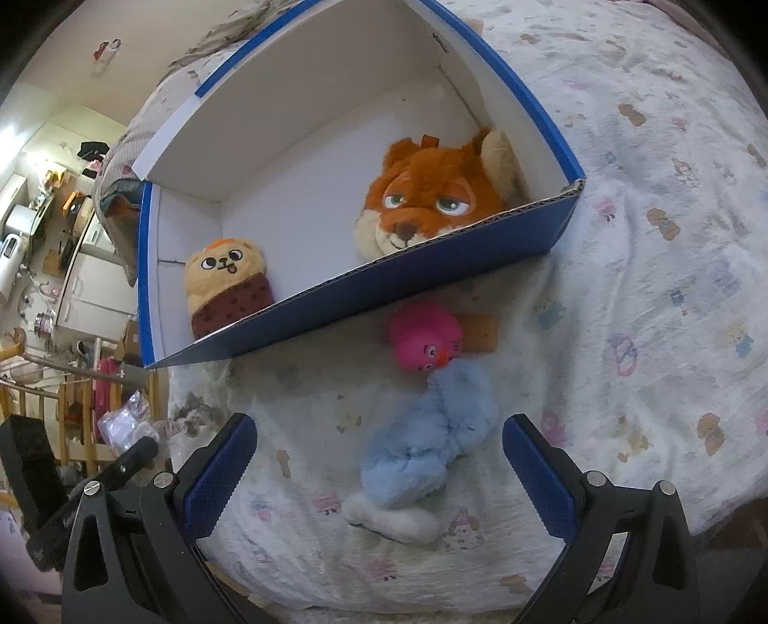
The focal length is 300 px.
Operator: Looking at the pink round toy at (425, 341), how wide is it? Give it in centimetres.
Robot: Close to 4 centimetres.
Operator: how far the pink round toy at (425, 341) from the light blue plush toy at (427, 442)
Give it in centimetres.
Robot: Straight line: 6 centimetres.
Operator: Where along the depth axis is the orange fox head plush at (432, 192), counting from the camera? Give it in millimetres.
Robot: 165 millimetres from the camera.
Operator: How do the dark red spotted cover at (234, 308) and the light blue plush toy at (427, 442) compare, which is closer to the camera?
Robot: The light blue plush toy is closer to the camera.
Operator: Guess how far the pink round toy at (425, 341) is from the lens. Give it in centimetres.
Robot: The depth is 16 centimetres.
